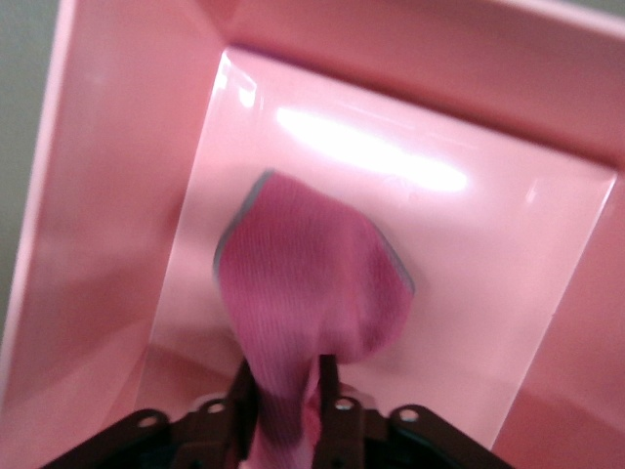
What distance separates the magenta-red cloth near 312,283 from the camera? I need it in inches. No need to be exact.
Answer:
Roughly 6 in from the viewpoint.
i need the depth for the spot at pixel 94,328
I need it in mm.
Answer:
The camera is 177 mm from the spot at pixel 94,328.
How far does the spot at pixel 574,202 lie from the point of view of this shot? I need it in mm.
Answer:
Its depth is about 200 mm.
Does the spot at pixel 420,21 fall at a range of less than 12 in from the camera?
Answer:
Yes
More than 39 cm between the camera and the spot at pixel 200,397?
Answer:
No
